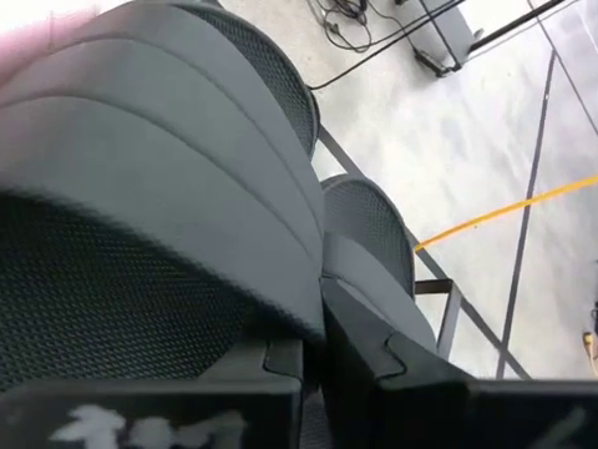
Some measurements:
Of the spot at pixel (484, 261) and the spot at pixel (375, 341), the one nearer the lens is the spot at pixel (375, 341).
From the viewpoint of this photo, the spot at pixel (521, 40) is 3.59 metres away.
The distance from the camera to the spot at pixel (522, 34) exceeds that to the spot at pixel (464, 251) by 1.41 metres.
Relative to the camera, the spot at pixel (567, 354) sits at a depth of 2.74 metres.
